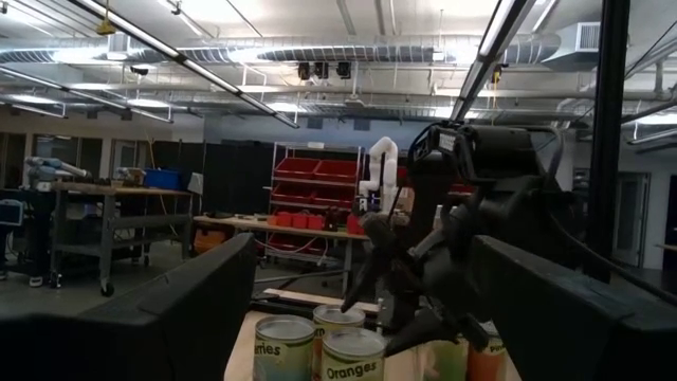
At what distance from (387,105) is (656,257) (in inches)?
172.33

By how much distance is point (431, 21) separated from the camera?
137.90 inches

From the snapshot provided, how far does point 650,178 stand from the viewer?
16.265ft

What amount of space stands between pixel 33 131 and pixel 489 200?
6.767 m

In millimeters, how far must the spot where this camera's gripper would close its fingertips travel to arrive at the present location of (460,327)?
285

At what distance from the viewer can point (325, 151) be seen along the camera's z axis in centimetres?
481.7

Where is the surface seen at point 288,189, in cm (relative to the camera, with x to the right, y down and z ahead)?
(-72.1, -5.0, 471.8)

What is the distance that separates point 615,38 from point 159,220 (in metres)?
4.040

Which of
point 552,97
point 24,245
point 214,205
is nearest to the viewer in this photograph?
point 24,245

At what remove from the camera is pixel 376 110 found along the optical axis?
5.174m

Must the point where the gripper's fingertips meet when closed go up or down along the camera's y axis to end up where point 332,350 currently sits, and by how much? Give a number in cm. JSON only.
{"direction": "down", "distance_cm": 13.5}

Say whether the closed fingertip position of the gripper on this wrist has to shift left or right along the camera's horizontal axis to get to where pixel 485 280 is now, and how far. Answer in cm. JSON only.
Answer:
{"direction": "right", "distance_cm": 3.3}

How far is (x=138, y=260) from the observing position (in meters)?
4.300

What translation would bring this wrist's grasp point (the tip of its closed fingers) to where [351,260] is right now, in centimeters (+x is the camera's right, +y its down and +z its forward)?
(10.3, 67.5, 343.0)

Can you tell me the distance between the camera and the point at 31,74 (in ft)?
15.772

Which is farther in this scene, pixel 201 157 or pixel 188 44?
pixel 201 157

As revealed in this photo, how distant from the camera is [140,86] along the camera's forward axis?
4955 millimetres

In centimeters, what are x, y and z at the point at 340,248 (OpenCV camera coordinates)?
(-0.7, 60.3, 379.7)

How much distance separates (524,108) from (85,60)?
5.675 metres

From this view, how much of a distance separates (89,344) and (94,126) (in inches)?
254.57

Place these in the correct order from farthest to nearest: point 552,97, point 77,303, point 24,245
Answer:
point 552,97 > point 24,245 > point 77,303

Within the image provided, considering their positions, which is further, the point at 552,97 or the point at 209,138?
the point at 209,138

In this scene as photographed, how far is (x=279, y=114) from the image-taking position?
212.56 inches

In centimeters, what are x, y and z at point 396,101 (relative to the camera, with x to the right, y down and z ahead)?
(81.8, -136.5, 505.3)

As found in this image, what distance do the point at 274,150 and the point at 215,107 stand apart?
4.183ft

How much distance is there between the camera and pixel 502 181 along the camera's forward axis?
1.067 ft

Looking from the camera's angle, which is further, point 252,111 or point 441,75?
point 252,111
